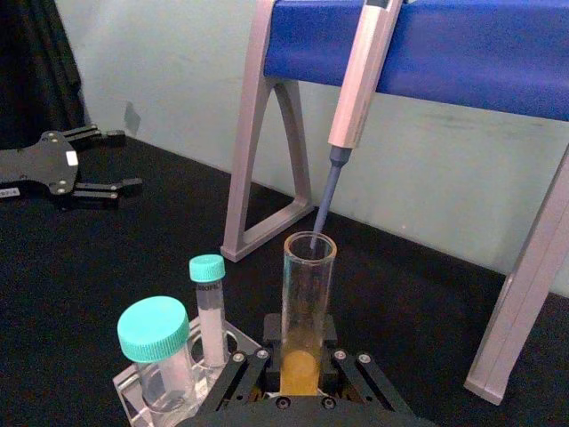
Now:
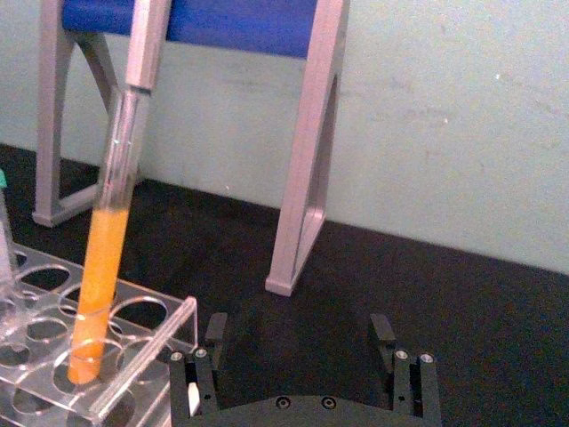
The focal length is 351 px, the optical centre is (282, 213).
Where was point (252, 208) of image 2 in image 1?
[432, 256]
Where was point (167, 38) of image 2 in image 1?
[376, 91]
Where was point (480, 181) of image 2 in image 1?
out of view
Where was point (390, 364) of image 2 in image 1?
on the gripper
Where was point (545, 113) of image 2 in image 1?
out of view
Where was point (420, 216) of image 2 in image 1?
out of view
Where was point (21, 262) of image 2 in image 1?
[230, 338]
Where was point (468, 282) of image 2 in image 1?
out of view
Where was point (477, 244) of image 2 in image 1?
out of view
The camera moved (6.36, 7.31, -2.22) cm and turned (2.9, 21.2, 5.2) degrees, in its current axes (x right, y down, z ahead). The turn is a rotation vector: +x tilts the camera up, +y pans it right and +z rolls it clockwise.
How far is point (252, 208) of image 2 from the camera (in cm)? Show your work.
In image 1: (432, 256)
Lens distortion: small
With the camera's turn undone = (432, 256) rotated by (-2.9, -21.2, -5.2) degrees = (298, 263)
Disparity in y = 263 - 208 = 55 px
Pixels from centre = 263 - 213 = 50 px
Depth = (focal length * move down - pixels from centre * move ahead) / disparity = (351 * 7.31 - 50 * (-2.22)) / 55 = (2565.81 - (-111)) / 55 = 2676.81 / 55 = 48.7 cm
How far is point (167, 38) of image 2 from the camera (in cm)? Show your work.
In image 1: (376, 91)
Lens distortion: small
With the camera's turn undone = (376, 91) rotated by (-2.9, -21.2, -5.2) degrees = (233, 111)
Disparity in y = 111 - 38 = 73 px
Pixels from centre = 111 - 213 = -102 px
Depth = (focal length * move down - pixels from centre * move ahead) / disparity = (351 * 7.31 - (-102) * (-2.22)) / 73 = (2565.81 - 226.44) / 73 = 2339.37 / 73 = 32.0 cm
